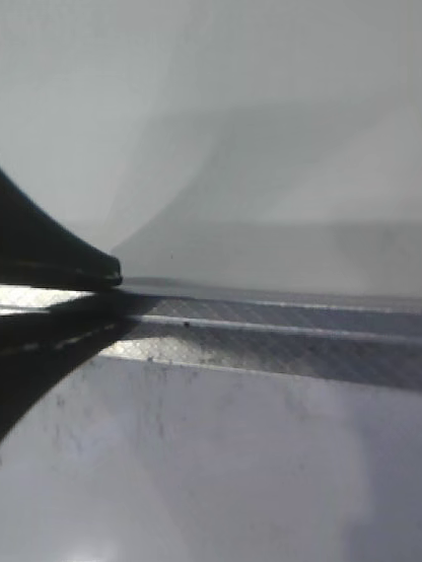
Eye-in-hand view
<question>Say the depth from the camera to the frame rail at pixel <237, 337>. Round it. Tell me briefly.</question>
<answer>Roughly 11 cm from the viewpoint.</answer>
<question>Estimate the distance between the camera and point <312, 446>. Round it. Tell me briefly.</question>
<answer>Estimated at 10 cm.</answer>
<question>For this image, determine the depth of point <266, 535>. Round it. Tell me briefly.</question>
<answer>About 11 cm from the camera.</answer>
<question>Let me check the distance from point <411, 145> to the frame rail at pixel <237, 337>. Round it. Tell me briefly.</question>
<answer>About 5 cm, straight-line.</answer>
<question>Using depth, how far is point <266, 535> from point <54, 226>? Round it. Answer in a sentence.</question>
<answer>They're about 8 cm apart.</answer>
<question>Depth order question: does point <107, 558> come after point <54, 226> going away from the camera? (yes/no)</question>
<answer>Yes</answer>
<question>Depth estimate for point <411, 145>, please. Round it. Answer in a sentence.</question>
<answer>It's about 10 cm away.</answer>
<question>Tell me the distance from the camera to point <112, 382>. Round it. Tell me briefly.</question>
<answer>Estimated at 12 cm.</answer>
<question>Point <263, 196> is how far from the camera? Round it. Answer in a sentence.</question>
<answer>I'd say 11 cm.</answer>
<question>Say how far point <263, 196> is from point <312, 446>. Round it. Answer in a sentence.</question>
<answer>It comes to 5 cm.</answer>
